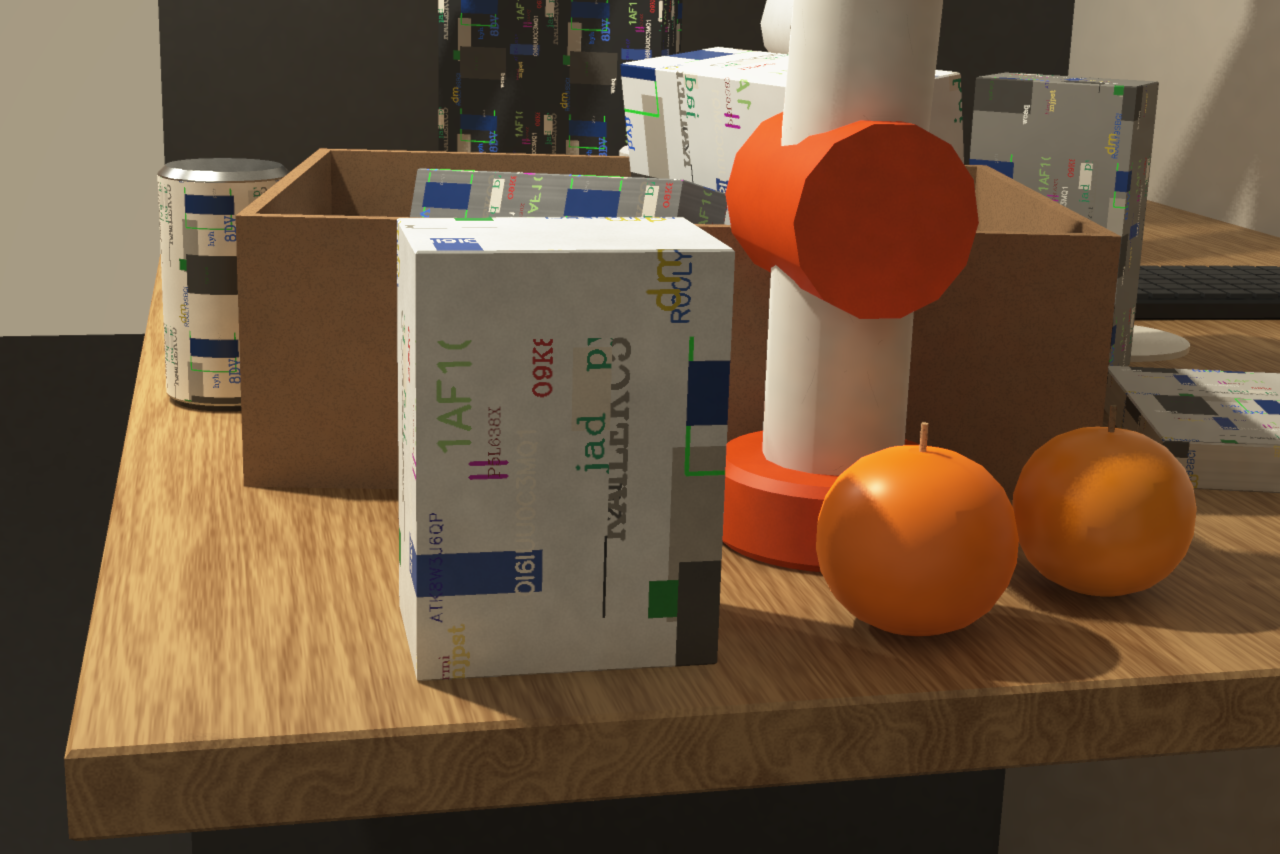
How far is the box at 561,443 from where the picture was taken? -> 57.1 centimetres
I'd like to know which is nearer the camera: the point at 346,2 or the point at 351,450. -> the point at 351,450
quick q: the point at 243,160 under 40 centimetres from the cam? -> no
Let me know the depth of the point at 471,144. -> 133.5 centimetres
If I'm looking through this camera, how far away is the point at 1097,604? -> 67.1 centimetres
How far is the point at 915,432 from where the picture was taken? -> 78.9 centimetres
